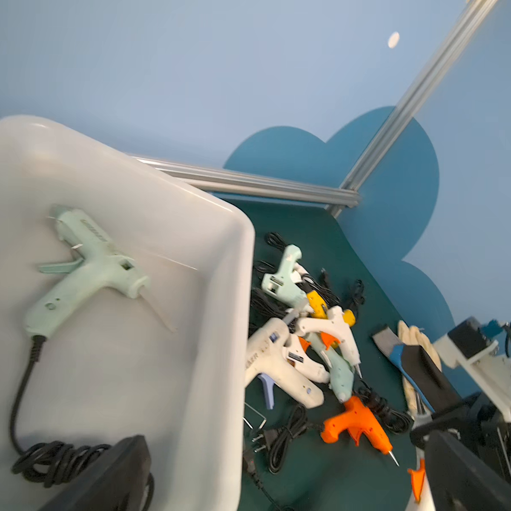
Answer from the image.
Query: Which way in the frame, right or left, does the mint glue gun located at (102, 267) need to be nudged to align with the gripper?
Result: Right
Query: On screen, is the mint glue gun located at (102, 267) positioned down or up compared with the white glue gun located at (264, 346)?
Result: Up
Query: To bring the mint glue gun located at (102, 267) to the white glue gun located at (264, 346), should the robot move it toward the left or the right side of the image?
Result: Right
Query: Does moving the gripper forward 0.4 m result in the fingertips passing the mint glue gun located at (102, 267)? (Y/N)
Result: Y
